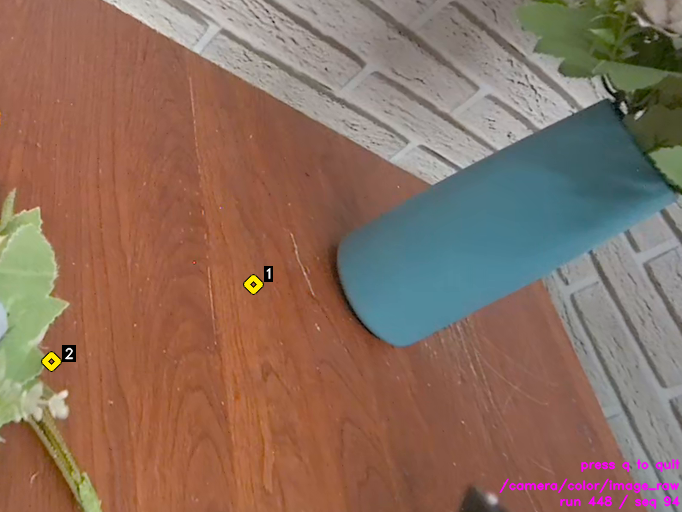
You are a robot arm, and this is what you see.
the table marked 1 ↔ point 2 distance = 17.5 cm
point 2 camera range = 26.9 cm
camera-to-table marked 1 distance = 42.2 cm
